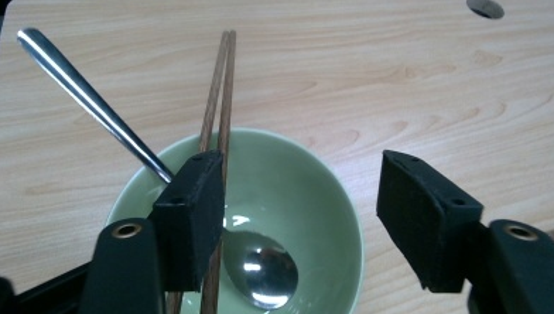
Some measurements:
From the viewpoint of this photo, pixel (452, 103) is 0.304 m away.
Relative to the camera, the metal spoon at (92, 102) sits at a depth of 0.137 m.
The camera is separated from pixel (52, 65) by 0.126 m.
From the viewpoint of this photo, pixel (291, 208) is 0.194 m away.
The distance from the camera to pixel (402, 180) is 0.090 m.
